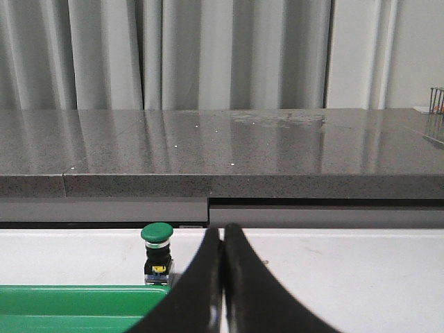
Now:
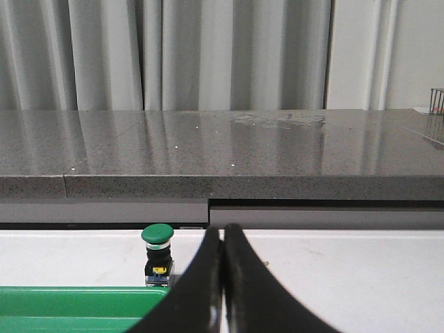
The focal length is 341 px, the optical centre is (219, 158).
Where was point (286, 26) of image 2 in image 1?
[286, 26]
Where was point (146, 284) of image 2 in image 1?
[145, 283]
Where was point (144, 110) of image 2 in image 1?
[144, 109]
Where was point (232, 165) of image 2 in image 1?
[232, 164]
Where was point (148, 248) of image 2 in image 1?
[147, 246]
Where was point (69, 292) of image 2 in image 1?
[68, 291]
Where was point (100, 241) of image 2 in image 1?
[99, 240]
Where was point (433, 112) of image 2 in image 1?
[433, 111]
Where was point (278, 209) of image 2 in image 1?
[278, 208]
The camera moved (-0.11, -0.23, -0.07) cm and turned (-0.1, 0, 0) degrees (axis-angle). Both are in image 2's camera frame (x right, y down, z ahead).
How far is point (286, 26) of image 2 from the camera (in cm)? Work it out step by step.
Same point in image 1: (286, 26)
Lens distortion: small
With the camera's turn undone = (286, 26) rotated by (0.1, 0, 0) degrees = (286, 25)
Shift in y = 25 - 26 = -1 px, too small to triangulate
Estimated depth: about 99.6 cm
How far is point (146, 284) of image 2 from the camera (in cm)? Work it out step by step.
Same point in image 1: (145, 283)
Lens distortion: small
With the camera's turn undone = (145, 283) rotated by (0.1, 0, 0) degrees = (145, 282)
Shift in y = 282 - 284 = -2 px, too small to triangulate
Estimated depth: about 41.6 cm
